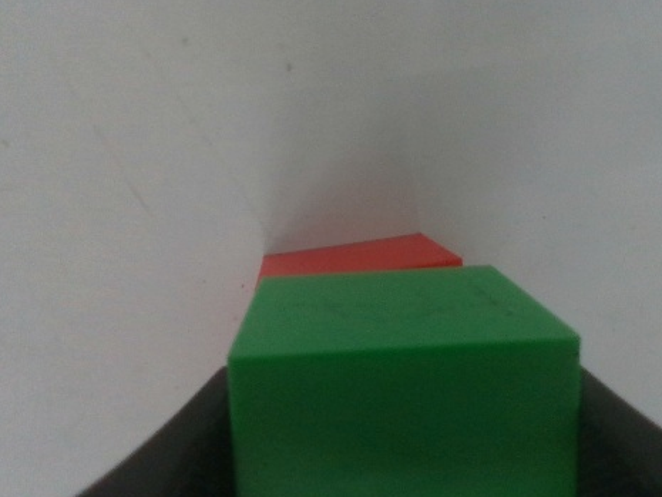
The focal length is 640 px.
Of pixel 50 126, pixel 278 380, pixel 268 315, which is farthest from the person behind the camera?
pixel 50 126

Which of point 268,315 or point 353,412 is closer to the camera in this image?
point 353,412

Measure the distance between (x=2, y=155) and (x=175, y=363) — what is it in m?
0.076

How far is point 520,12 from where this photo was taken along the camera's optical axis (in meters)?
0.196

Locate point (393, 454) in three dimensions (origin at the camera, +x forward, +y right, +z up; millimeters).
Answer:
(110, 11, -35)

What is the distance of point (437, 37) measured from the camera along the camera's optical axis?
19.6 cm

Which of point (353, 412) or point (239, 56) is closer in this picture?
point (353, 412)

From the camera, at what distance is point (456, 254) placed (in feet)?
0.667

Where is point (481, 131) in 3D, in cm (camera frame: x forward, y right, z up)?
(20.0, 4.7, 3.7)

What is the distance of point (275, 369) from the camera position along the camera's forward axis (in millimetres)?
109

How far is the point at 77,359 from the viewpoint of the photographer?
0.646 feet

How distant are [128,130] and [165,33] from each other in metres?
0.030

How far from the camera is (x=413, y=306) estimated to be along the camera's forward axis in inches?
5.54

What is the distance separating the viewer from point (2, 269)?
0.192m

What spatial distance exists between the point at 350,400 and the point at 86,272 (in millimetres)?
114

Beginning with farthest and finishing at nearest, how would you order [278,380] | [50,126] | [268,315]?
1. [50,126]
2. [268,315]
3. [278,380]

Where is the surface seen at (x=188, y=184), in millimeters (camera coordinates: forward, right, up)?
(193, -42, 19)

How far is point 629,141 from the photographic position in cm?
20.3

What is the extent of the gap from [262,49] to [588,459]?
0.478 ft

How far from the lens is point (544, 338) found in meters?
0.126

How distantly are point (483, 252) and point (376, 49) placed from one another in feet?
0.234

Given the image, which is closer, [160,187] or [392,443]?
[392,443]

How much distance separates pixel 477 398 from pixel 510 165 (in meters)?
0.109
